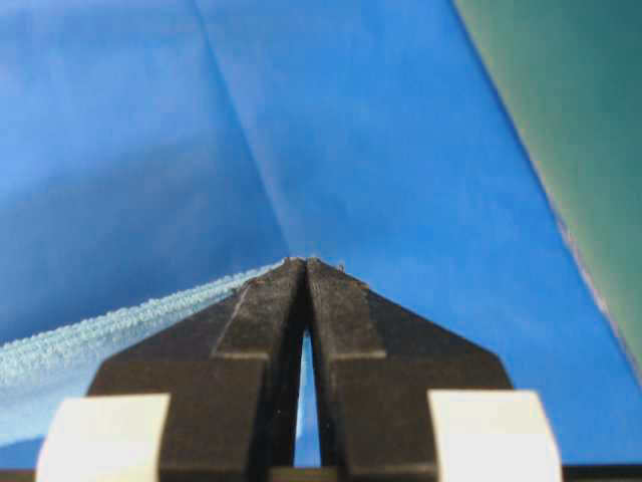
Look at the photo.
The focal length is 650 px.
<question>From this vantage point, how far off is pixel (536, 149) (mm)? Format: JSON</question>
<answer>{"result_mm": 393}</answer>
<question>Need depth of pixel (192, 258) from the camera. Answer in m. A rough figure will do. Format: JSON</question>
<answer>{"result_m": 0.35}</answer>
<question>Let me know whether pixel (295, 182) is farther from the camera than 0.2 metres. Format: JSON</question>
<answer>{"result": true}</answer>
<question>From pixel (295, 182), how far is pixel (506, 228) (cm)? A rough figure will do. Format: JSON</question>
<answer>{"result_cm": 12}</answer>
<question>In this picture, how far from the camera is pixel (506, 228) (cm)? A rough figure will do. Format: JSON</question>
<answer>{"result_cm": 37}</answer>
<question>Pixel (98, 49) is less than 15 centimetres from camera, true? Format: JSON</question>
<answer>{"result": false}</answer>
